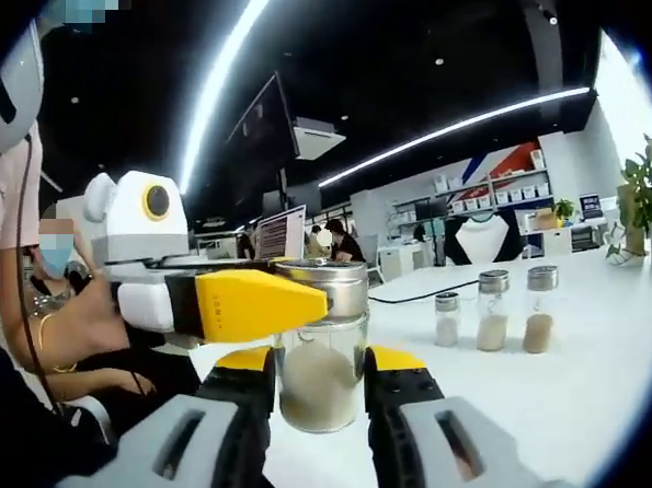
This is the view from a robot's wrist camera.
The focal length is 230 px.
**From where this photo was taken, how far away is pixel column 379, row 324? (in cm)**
51.8

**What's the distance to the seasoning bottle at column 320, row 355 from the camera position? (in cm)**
8.7

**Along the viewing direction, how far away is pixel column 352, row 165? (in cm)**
478.9

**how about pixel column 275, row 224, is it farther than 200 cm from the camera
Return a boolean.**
false

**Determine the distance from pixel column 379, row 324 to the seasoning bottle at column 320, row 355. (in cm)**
47.3

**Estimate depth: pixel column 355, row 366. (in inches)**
3.7

